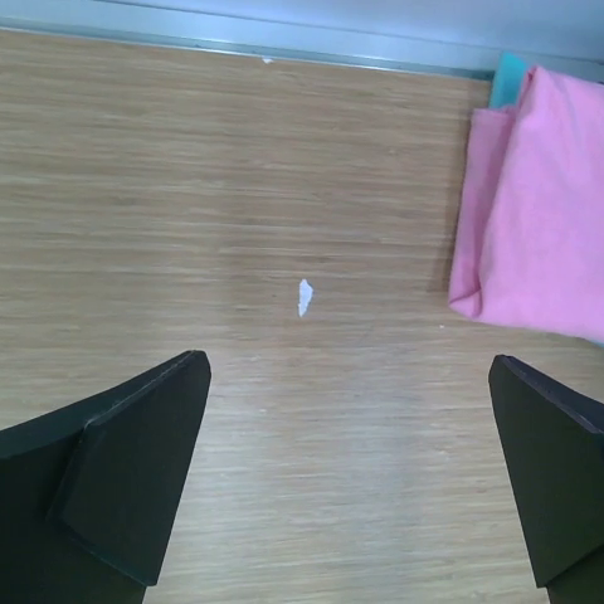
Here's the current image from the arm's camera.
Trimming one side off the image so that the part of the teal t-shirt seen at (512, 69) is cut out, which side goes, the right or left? right
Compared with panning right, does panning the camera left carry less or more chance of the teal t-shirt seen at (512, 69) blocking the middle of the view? less
